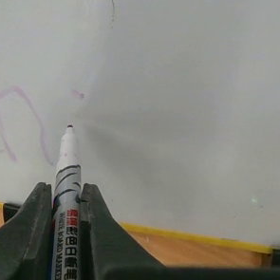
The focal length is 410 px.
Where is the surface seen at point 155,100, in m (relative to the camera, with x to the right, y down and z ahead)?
(0.006, -0.018, 0.191)

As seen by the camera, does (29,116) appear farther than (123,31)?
Yes

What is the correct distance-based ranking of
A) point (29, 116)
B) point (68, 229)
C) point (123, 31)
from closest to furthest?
point (68, 229)
point (123, 31)
point (29, 116)

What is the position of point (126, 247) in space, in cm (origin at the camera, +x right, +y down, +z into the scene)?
(-0.3, 2.3, 8.9)

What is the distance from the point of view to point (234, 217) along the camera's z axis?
23.1 centimetres

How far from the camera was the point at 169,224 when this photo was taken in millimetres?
242

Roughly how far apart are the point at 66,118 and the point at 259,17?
100 millimetres

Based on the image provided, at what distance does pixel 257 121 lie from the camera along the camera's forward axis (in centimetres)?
19.1

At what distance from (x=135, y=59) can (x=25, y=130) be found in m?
0.07

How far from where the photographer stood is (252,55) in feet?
0.56

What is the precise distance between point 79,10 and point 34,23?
0.02m

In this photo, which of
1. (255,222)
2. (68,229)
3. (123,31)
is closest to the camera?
(68,229)

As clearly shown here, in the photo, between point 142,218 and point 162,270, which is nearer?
point 162,270

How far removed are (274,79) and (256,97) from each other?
0.035 ft

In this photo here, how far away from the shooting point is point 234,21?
164mm

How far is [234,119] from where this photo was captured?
0.628ft

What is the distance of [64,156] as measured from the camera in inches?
6.36

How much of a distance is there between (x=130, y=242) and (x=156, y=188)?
0.440 feet

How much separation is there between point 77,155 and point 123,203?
80mm

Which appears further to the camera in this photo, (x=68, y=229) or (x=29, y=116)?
(x=29, y=116)

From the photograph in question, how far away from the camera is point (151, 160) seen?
21.4 centimetres

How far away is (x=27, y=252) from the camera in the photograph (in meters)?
0.08

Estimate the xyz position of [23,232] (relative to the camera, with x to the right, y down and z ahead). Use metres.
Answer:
(-0.028, 0.022, 0.094)
